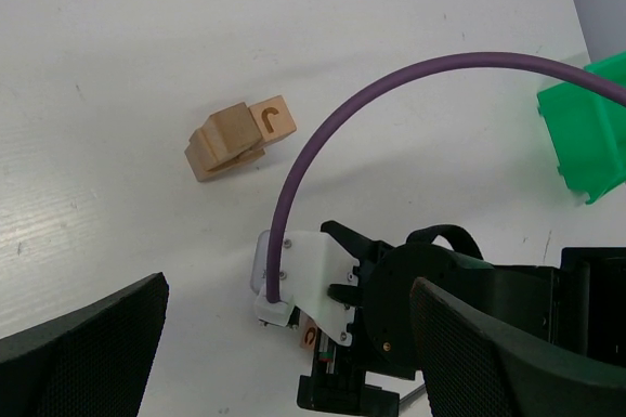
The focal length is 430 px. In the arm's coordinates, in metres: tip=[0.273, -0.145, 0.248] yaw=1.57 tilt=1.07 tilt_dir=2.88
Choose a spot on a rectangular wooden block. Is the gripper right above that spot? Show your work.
Rectangular wooden block: pixel (272, 115)
Spot straight below the gripper: (178, 283)
Error right in the picture ≈ 0.049 m
Error up in the picture ≈ 0.127 m
Picture right, in the arm's axes = (cos(yaw), sin(yaw)) = (cos(1.57), sin(1.57)) = (0.001, 1.000)
Picture up, in the arm's axes = (-sin(yaw), cos(yaw)) = (-1.000, 0.001)
Move = error right · picture right + error up · picture up = 0.049 · (0.001, 1.000) + 0.127 · (-1.000, 0.001) = (-0.127, 0.049) m
New position = tip + move = (0.273, -0.145) + (-0.127, 0.049) = (0.146, -0.096) m
Length of the move = √((-0.127)² + 0.049²) = 0.136 m
Lined up (within 0.02 m)? 0.136 ≥ 0.02, so no
